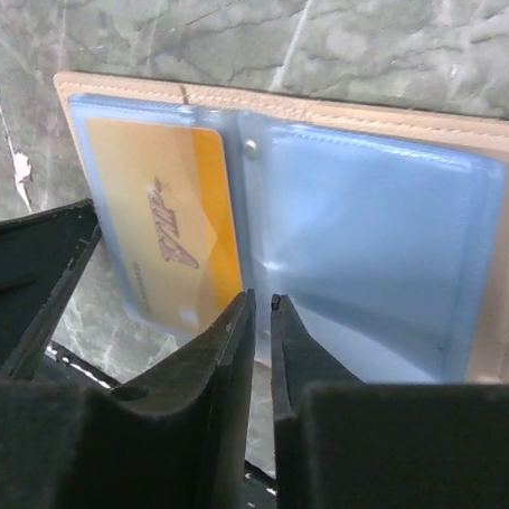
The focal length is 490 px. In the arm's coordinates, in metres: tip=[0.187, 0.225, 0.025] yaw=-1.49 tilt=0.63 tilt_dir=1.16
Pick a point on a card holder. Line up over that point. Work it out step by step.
Card holder: pixel (365, 211)
Where the gripper would land: (279, 284)
Error right in the image ≈ 0.026 m
Error up in the image ≈ 0.035 m
Image right, in the arm's axes = (cos(yaw), sin(yaw)) = (cos(-1.49), sin(-1.49)) = (0.081, -0.997)
Image up, in the arm's axes = (-sin(yaw), cos(yaw)) = (0.997, 0.081)
Move = error right × image right + error up × image up = 0.026 × (0.081, -0.997) + 0.035 × (0.997, 0.081) = (0.037, -0.023) m
New position = tip + move = (0.187, 0.225) + (0.037, -0.023) = (0.224, 0.202) m
Distance to move = √(0.037² + (-0.023)²) = 0.044 m
Lined up before moving (within 0.02 m)? 0.044 ≥ 0.02, so no
